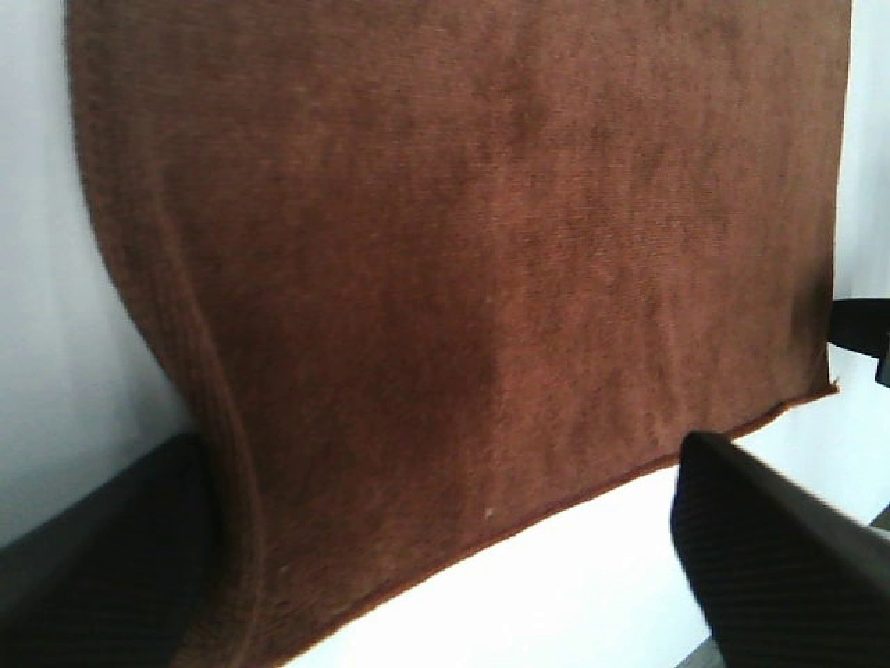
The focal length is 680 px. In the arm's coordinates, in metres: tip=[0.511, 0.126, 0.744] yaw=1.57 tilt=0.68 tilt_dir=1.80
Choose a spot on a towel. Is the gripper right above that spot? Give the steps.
Towel: at (473, 266)
Where the gripper would land: (352, 430)
Gap right in the image ≈ 0.037 m
Gap up in the image ≈ 0.031 m
Image right, in the arm's axes = (cos(yaw), sin(yaw)) = (cos(1.57), sin(1.57)) = (0.001, 1.000)
Image up, in the arm's axes = (-sin(yaw), cos(yaw)) = (-1.000, 0.001)
Move = gap right × image right + gap up × image up = 0.037 × (0.001, 1.000) + 0.031 × (-1.000, 0.001) = (-0.031, 0.037) m
New position = tip + move = (0.511, 0.126) + (-0.031, 0.037) = (0.480, 0.163) m
Length of the move = √((-0.031)² + 0.037²) = 0.048 m
Lined up (within 0.02 m)? 0.048 ≥ 0.02, so no
